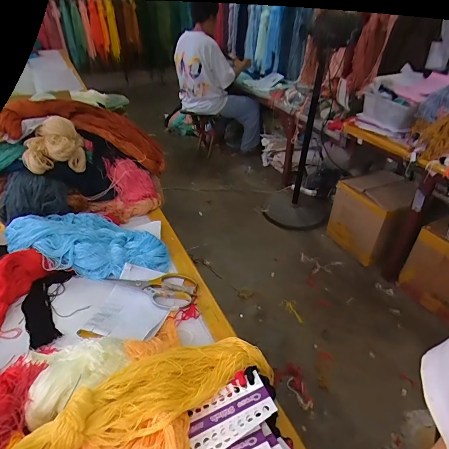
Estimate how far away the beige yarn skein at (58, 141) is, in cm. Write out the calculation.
Edge pixels: (21, 157), (86, 158)
Physical span ≈ 17.2 cm
Span in pixels = √((86 − 21)² + (158 − 157)²) = 65 px
Focal length ≈ 320 px
Depth = focal length × physical span ÷ span in pixels = 320 × 17.2 ÷ 65 = 84.7 cm
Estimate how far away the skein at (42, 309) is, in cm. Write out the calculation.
Edge pixels: (52, 272), (36, 349)
Physical span ≈ 16.6 cm
Span in pixels = √((52 − 36)² + (349 − 272)²) = 79 px
Depth = focal length × physical span ÷ span in pixels = 320 × 16.6 ÷ 79 = 67.2 cm
